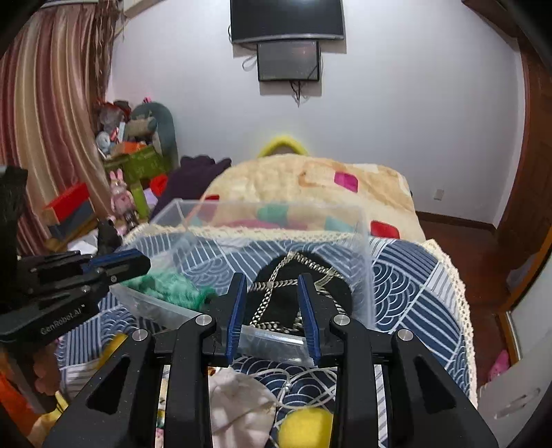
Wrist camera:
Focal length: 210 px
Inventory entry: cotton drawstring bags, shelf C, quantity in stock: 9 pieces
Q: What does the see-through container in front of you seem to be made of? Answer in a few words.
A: Clear plastic
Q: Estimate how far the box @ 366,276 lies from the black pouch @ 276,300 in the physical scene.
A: 0.080 meters
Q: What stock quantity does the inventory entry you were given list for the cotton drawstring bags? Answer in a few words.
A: 9 pieces
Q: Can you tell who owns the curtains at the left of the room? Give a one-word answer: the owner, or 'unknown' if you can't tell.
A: Unknown
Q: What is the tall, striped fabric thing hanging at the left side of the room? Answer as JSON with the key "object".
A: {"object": "curtain"}
